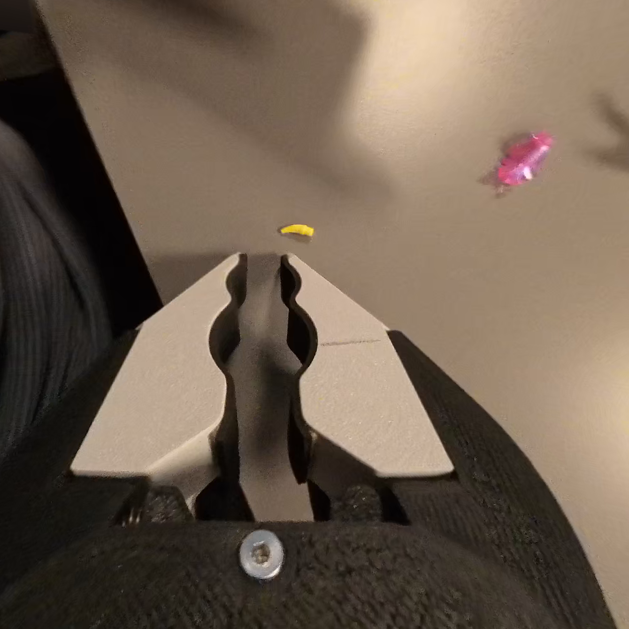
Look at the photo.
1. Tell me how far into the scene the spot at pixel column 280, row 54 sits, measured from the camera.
16.4 cm.
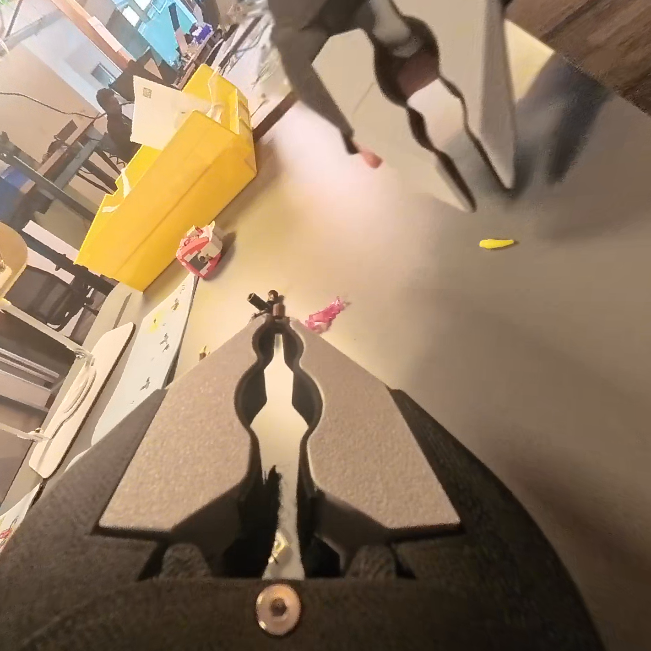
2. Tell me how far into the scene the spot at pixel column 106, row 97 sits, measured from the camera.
347.6 cm.
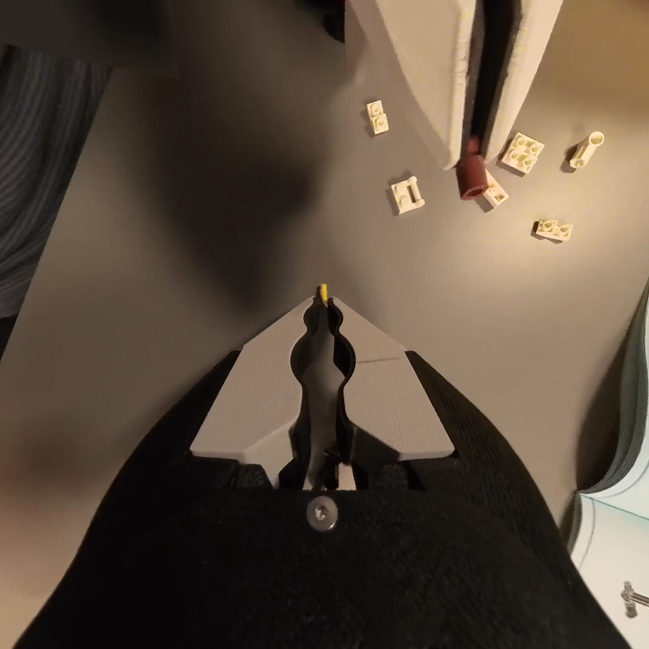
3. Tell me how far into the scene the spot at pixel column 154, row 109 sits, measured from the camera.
16.1 cm.
